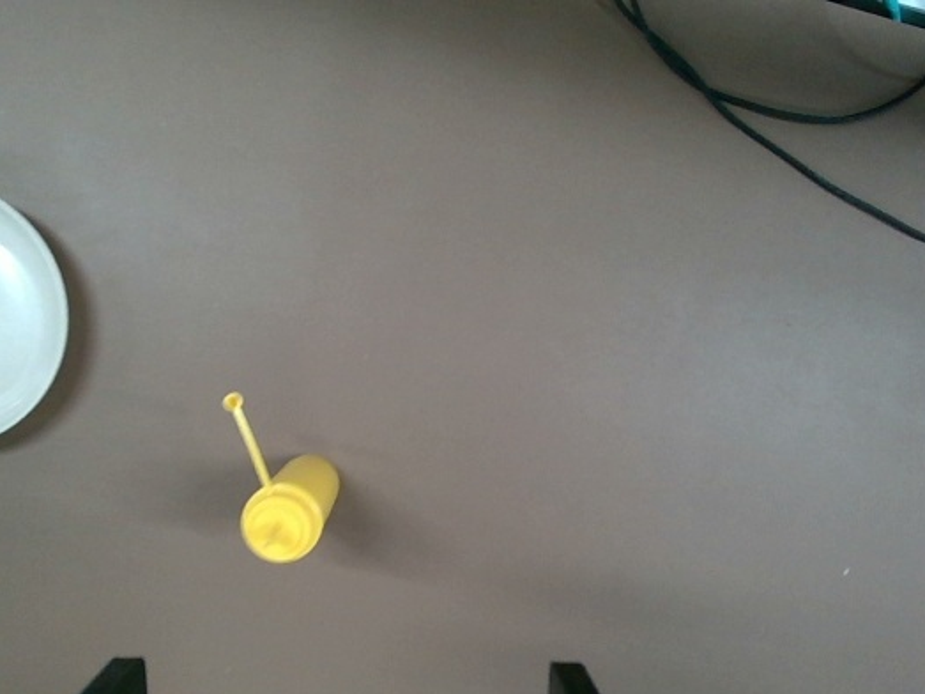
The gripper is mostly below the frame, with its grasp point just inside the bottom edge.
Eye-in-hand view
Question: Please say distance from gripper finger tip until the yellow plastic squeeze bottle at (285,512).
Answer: about 237 mm

